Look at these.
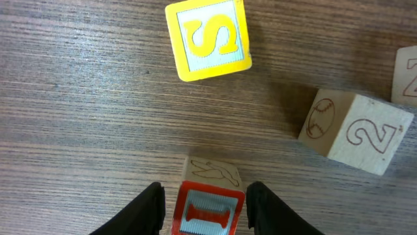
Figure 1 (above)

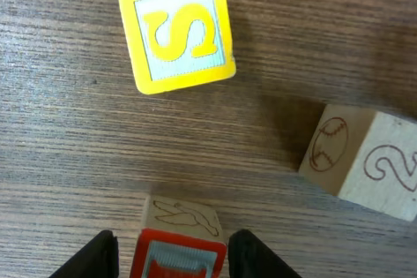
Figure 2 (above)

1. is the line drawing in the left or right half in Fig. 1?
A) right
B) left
A
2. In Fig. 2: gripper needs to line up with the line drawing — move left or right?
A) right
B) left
A
